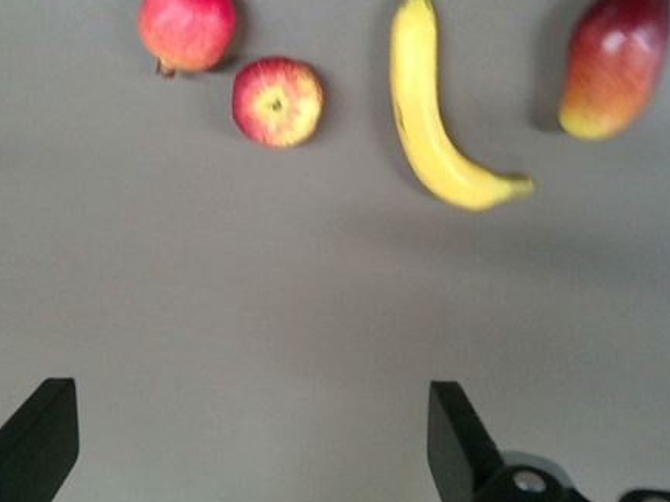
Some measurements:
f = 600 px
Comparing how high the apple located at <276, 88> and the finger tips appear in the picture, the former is higher.
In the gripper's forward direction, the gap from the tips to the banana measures 329 mm.
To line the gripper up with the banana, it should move 145 mm to the right and 40 mm up.
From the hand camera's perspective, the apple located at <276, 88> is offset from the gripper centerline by 111 mm up.
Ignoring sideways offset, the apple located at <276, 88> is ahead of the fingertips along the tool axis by 307 mm.
